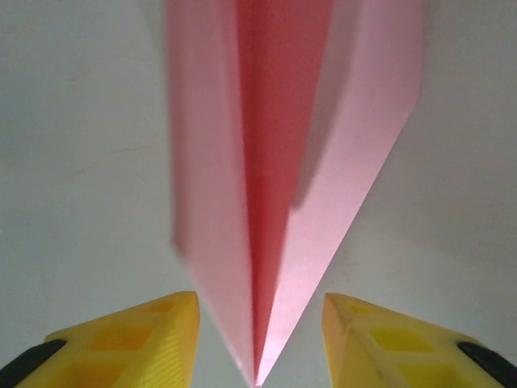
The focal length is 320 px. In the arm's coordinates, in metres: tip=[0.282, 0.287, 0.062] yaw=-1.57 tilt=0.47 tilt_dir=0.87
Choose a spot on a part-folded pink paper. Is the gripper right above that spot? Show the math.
Part-folded pink paper: at (295, 92)
Going straight down, the gripper lands at: (296, 261)
Offset right in the image ≈ -0.004 m
Offset up in the image ≈ 0.068 m
Image right, in the arm's axes = (cos(yaw), sin(yaw)) = (cos(-1.57), sin(-1.57)) = (0.001, -1.000)
Image up, in the arm's axes = (-sin(yaw), cos(yaw)) = (1.000, 0.001)
Move = offset right * image right + offset up * image up = -0.004 * (0.001, -1.000) + 0.068 * (1.000, 0.001) = (0.068, 0.004) m
New position = tip + move = (0.282, 0.287) + (0.068, 0.004) = (0.350, 0.291) m
Length of the move = sqrt(0.068^2 + 0.004^2) = 0.068 m
Lined up (within 0.02 m)? 0.068 >= 0.02, so no
